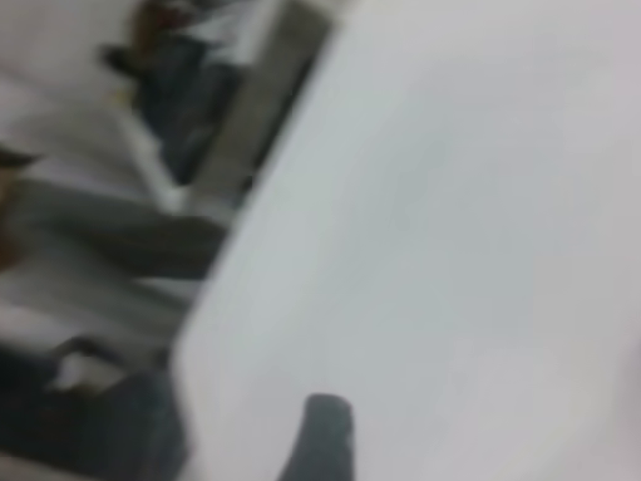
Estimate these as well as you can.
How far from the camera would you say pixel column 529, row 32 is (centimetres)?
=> 45.7 cm.
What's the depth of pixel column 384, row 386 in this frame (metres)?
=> 0.454 m.
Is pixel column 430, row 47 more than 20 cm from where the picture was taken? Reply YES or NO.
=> YES.
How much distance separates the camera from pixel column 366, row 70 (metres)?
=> 0.629 m.
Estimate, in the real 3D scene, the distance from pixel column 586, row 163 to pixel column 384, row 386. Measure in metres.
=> 0.170 m.
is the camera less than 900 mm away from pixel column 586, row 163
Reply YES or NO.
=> YES.
